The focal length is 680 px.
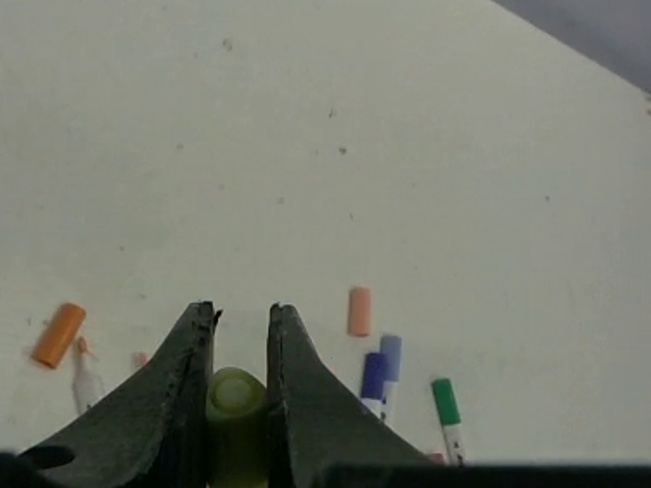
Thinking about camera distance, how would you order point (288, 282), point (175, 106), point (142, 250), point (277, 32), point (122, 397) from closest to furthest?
1. point (122, 397)
2. point (142, 250)
3. point (175, 106)
4. point (288, 282)
5. point (277, 32)

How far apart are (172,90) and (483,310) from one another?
29.5 cm

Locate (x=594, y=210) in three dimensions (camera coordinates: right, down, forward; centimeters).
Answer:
(26.6, -3.4, 68.0)

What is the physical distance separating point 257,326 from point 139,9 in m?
0.201

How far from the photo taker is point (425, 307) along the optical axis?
0.495 m

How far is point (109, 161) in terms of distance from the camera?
36.0cm

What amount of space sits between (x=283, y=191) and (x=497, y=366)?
0.228 meters

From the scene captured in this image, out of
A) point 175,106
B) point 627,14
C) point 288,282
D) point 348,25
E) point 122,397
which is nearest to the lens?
point 122,397

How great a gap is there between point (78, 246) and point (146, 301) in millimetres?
46

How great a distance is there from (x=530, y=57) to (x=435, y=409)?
371mm

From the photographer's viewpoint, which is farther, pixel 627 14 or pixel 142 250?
pixel 627 14

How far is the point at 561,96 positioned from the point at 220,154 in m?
0.424

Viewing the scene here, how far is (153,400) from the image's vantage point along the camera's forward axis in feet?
0.300

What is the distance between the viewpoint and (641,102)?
2.631 feet

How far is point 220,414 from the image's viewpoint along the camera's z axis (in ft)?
0.393

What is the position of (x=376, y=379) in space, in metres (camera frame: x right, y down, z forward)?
(0.032, 0.087, 0.442)

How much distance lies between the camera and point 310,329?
1.394 feet

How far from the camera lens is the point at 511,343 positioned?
0.551m

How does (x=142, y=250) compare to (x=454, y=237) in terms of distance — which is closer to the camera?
(x=142, y=250)

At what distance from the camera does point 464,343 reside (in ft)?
1.691

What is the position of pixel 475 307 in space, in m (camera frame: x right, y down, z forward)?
(0.115, 0.048, 0.532)

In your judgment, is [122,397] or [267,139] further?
[267,139]

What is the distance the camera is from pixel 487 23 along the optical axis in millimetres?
628
